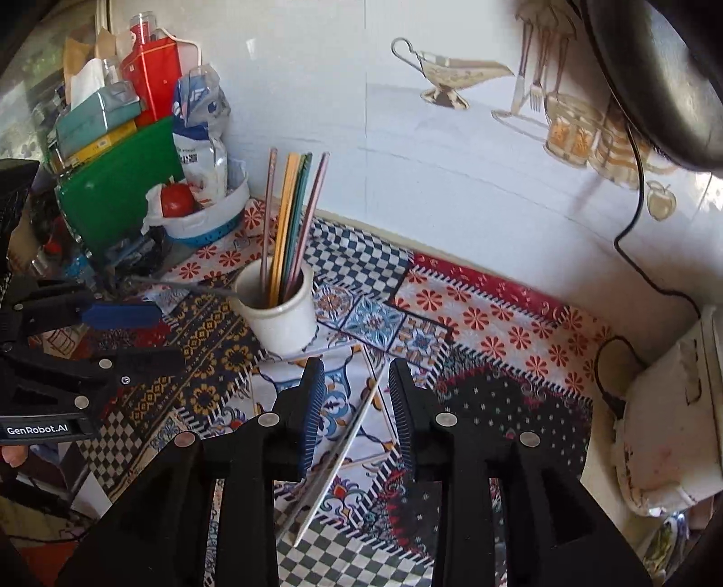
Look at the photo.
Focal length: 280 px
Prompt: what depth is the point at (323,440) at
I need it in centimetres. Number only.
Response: 27.5

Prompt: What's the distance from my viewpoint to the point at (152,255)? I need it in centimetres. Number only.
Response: 40.1

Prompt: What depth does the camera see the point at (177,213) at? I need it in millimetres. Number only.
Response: 391

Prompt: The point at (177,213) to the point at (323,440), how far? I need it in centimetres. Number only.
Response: 41.6

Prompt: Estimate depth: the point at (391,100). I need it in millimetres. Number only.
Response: 269

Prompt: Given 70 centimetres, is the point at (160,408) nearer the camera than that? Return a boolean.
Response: True

